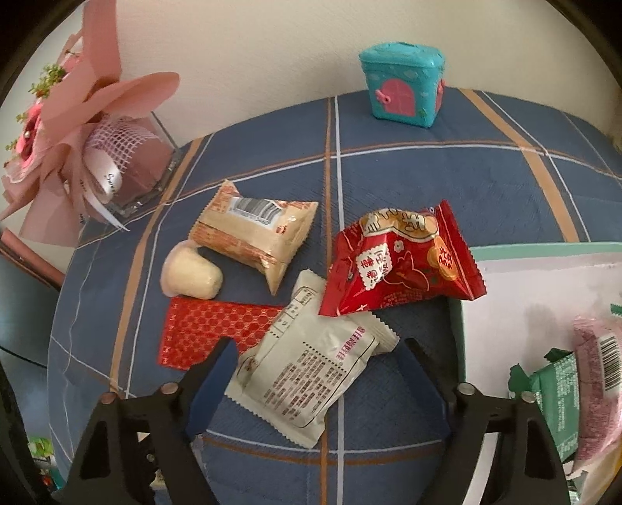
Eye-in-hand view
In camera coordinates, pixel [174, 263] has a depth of 152 millimetres.
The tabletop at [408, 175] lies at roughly 170 millimetres from the camera.
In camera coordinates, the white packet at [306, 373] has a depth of 109 millimetres.
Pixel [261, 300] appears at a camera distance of 160 millimetres.
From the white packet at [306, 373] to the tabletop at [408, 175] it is 161 millimetres.
